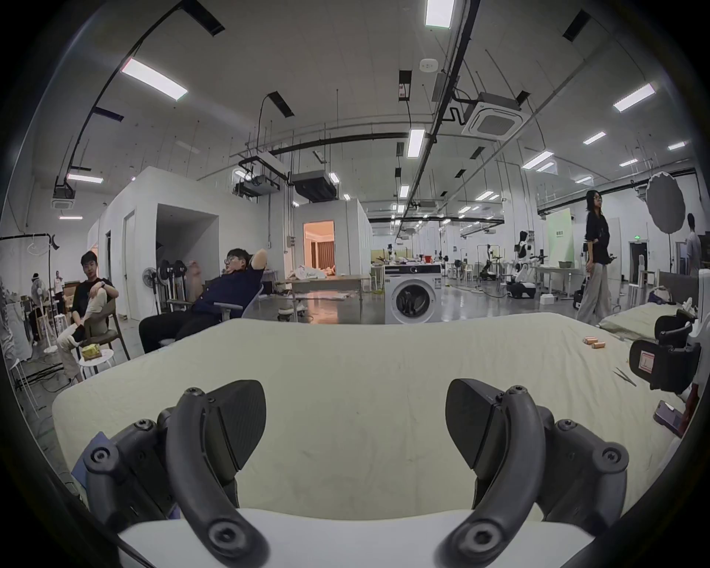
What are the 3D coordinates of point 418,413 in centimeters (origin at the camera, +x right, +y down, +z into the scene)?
(13.2, 27.3, 37.6)

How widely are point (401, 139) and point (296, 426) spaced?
8.120 m

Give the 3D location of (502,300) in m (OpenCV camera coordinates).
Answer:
(3.302, 0.355, 3.963)

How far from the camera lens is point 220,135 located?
466.9 centimetres

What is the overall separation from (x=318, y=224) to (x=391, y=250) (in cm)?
285.4

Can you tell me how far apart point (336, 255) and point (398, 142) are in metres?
4.763

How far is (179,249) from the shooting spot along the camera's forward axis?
4992 mm

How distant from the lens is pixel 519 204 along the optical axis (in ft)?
17.349

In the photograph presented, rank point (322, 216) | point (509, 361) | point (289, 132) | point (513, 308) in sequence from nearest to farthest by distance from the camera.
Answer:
1. point (509, 361)
2. point (513, 308)
3. point (289, 132)
4. point (322, 216)

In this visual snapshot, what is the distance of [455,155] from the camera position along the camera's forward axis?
678.5 cm

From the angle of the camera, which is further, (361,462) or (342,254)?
(342,254)

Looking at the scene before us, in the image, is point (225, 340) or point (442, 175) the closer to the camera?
point (225, 340)

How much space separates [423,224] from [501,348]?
7924 millimetres

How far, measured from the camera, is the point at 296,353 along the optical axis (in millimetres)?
717

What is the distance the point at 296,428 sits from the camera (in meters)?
0.345

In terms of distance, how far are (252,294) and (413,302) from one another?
1603 mm

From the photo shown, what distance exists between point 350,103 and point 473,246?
21.922ft

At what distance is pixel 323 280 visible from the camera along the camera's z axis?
2.116 m

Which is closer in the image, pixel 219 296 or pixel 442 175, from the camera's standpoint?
pixel 219 296

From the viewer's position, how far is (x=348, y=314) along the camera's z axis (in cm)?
366.3

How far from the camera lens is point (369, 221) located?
839.8 cm

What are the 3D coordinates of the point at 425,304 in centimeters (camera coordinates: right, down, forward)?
(74.2, 21.1, 214.5)

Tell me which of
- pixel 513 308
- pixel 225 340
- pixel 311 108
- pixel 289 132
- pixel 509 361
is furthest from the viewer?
pixel 289 132
